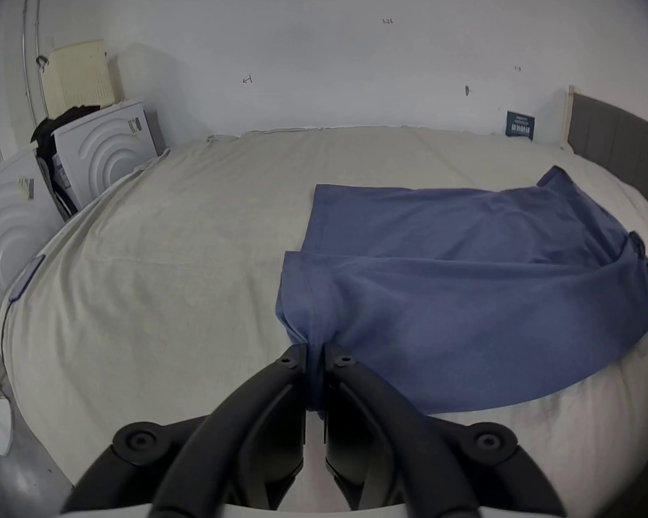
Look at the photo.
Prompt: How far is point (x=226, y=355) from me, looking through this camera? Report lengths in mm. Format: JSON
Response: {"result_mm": 186}

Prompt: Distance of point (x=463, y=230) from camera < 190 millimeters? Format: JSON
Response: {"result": false}

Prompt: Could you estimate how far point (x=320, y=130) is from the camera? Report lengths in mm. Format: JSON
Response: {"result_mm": 801}

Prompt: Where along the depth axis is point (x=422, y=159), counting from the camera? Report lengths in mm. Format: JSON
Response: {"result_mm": 488}

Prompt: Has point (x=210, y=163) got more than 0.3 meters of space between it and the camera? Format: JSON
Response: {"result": true}

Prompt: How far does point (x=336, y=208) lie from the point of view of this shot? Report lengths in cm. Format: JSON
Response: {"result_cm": 33.2}

